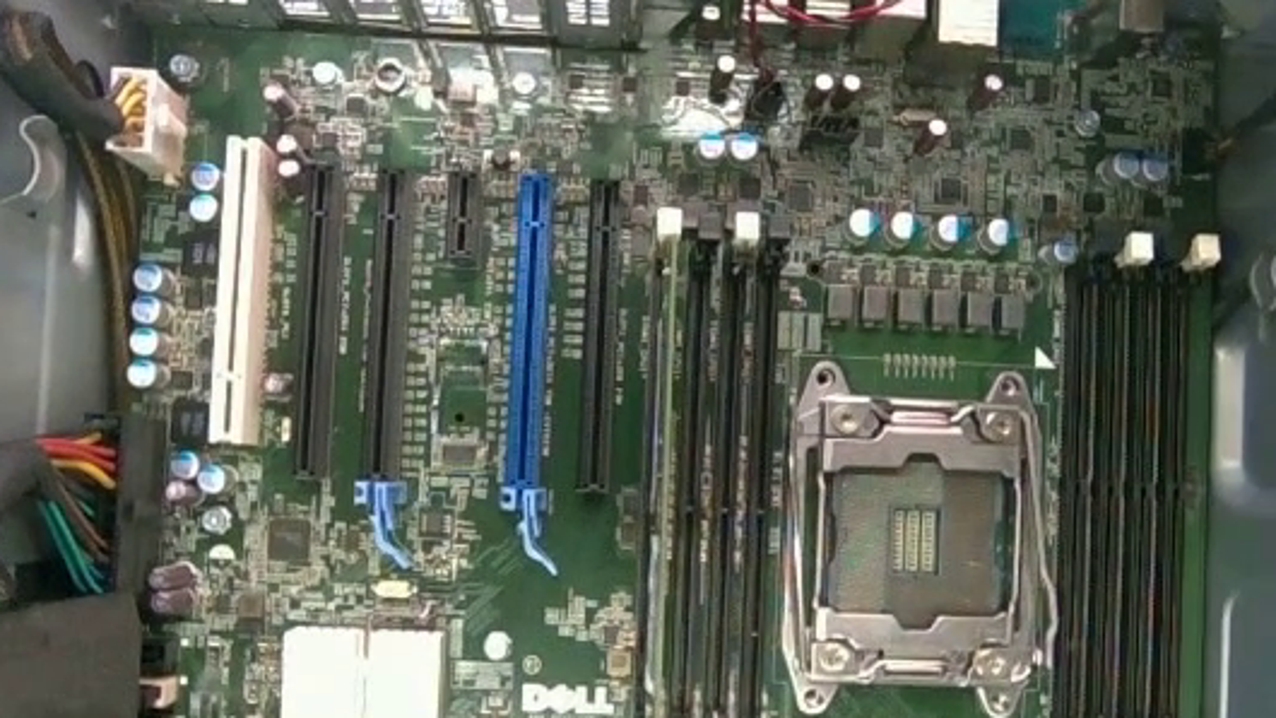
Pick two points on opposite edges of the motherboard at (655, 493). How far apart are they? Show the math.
Real size ≈ 30.6 cm
Endpoints: (166, 492), (1204, 495)
Size in the image = √((1204 − 166)² + (495 − 492)²) = 1038 px
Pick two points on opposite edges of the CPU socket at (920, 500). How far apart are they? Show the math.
Real size ≈ 8.3 cm
Endpoints: (916, 683), (923, 401)
Size in the image = √((923 − 916)² + (683 − 401)²) = 282 px
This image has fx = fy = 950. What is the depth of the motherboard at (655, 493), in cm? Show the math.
Depth = focal length × real size / size in the image = 950 × 30.6 / 1038 = 28.0 cm
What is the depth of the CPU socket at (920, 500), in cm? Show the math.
Depth = focal length × real size / size in the image = 950 × 8.3 / 282 = 28.0 cm
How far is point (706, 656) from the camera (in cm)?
27.7
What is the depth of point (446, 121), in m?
0.282
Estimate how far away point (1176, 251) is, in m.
0.273
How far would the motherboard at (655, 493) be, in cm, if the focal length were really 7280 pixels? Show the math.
Depth = focal length × real size / size in the image = 7280 × 30.6 / 1038 = 214.6 cm
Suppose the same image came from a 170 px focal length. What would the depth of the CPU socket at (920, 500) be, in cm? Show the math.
Depth = focal length × real size / size in the image = 170 × 8.3 / 282 = 5.0 cm
